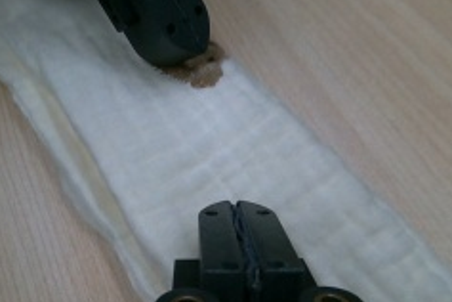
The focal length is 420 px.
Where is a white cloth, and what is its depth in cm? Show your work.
Position in the image: (168, 148)
Edge pixels: (120, 259), (278, 101)
Apparent size = √((278 - 120)² + (259 - 101)²) = 223 px
True size ≈ 7.9 cm
Distance = focal length · true size / apparent size = 420 · 7.9 / 223 = 14.9 cm
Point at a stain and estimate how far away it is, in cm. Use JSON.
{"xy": [199, 71], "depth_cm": 15.9}
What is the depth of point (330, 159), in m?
0.137
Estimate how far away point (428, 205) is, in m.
0.129
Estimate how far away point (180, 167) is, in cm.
13.4
